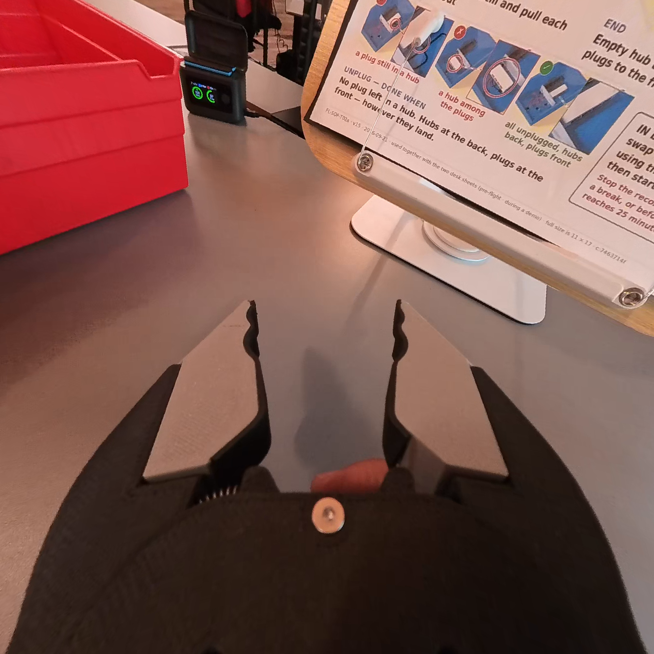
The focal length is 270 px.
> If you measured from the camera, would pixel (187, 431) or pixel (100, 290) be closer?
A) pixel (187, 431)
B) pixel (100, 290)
A
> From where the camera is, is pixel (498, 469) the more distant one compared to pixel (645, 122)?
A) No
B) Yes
A
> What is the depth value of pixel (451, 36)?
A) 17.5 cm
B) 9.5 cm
A
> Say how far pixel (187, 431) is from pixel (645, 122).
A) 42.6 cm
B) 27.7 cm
B
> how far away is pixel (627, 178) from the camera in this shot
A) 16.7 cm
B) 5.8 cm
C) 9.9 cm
A
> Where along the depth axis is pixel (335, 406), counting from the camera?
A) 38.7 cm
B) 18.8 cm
B
